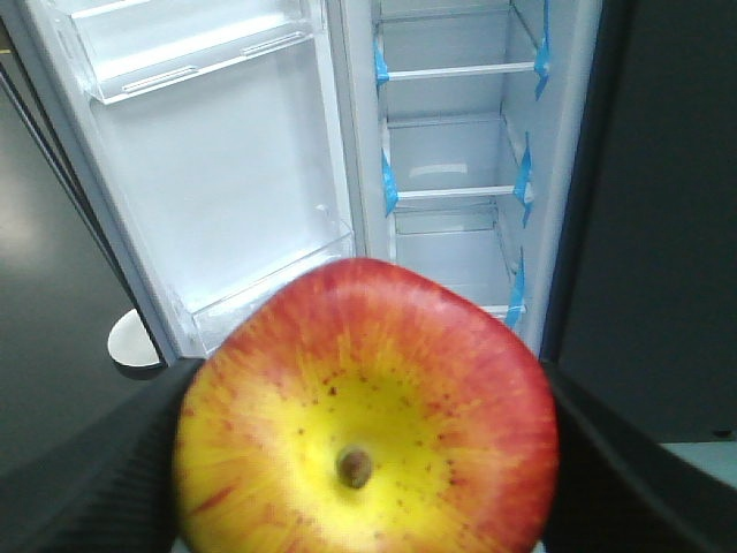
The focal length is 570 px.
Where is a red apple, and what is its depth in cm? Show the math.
Location: (369, 416)
Endpoints: (182, 405), (554, 405)
Size in pixels = 554 − 182 = 372 px
True size ≈ 6.2 cm
Depth = focal length × true size / size in pixels = 570 × 6.2 / 372 = 9.5 cm
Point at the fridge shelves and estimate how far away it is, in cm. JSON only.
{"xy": [449, 151], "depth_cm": 148.4}
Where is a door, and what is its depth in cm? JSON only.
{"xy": [220, 173], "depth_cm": 76.7}
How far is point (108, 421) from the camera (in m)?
0.094
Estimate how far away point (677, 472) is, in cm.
7.8
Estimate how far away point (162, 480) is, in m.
0.089
